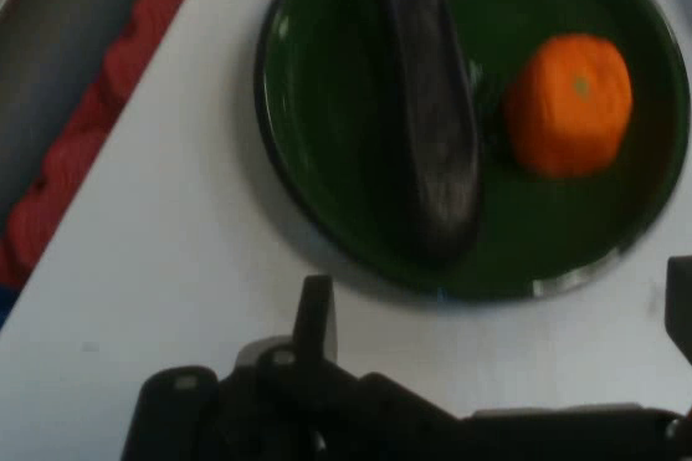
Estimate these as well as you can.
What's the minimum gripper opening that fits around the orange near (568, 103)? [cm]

6.4 cm

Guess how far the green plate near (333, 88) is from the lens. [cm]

40.3 cm

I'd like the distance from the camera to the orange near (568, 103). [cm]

36.9 cm

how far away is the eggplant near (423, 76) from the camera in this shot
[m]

0.368 m

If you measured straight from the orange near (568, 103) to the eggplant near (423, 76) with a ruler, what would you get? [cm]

7.2 cm

